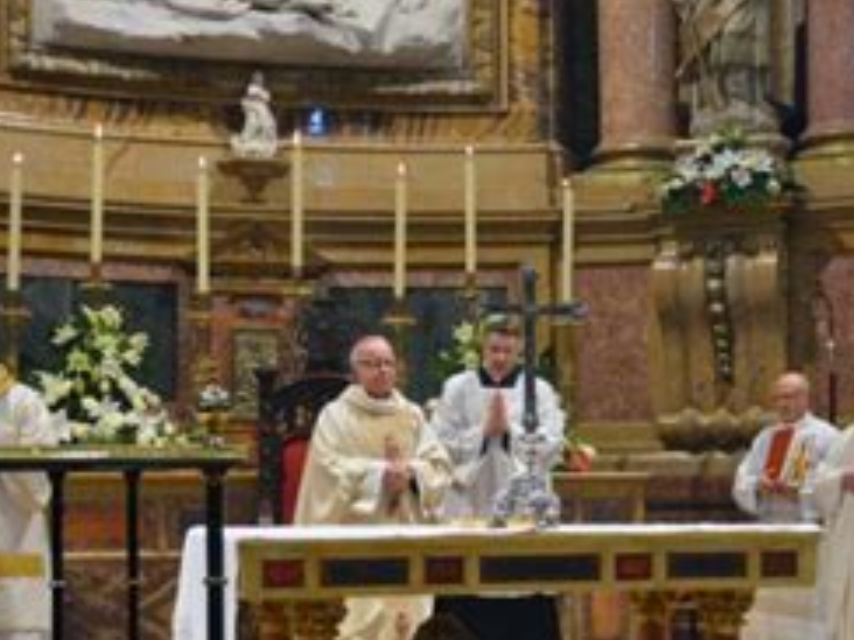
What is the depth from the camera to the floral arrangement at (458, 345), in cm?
1055.1
